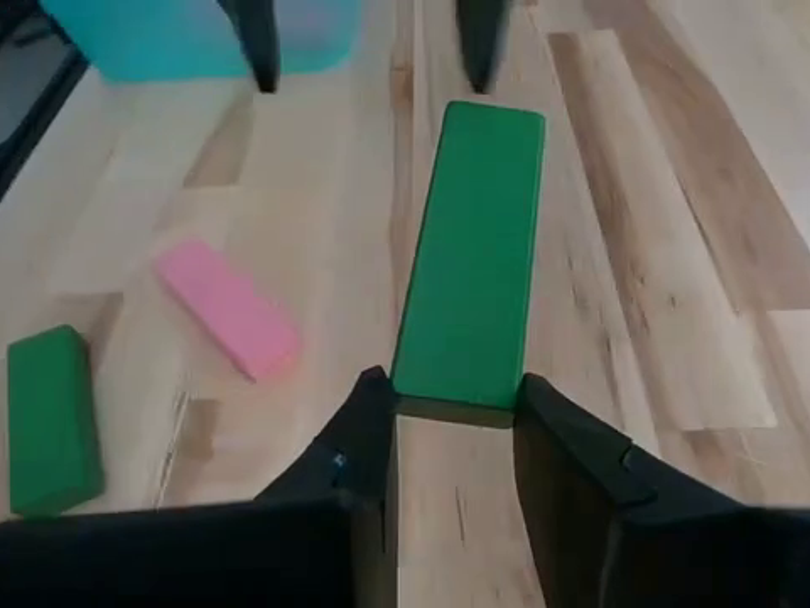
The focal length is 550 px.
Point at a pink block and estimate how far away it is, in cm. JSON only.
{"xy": [252, 330], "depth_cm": 22.0}
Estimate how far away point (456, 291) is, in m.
0.109
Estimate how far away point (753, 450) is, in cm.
18.8
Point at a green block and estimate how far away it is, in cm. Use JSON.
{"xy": [56, 473], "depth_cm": 18.5}
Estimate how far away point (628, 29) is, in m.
0.357
